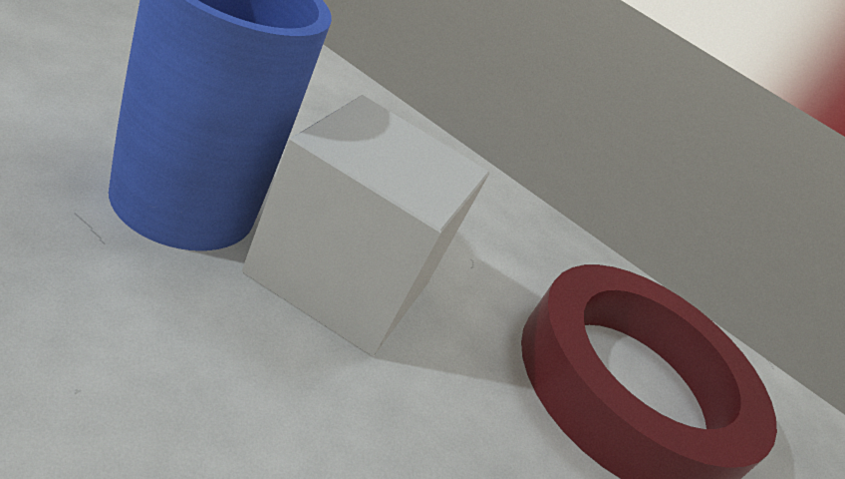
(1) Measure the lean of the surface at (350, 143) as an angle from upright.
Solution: ~90 deg
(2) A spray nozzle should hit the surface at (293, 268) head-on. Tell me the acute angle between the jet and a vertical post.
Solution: ~90 deg
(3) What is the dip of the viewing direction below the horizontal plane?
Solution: ~33 deg
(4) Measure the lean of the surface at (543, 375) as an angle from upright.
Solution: ~0 deg
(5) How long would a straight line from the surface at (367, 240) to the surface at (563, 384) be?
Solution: ~10 cm
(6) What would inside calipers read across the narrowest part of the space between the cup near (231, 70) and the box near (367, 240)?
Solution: ~1 cm
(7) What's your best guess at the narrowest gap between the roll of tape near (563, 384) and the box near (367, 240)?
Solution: ~5 cm
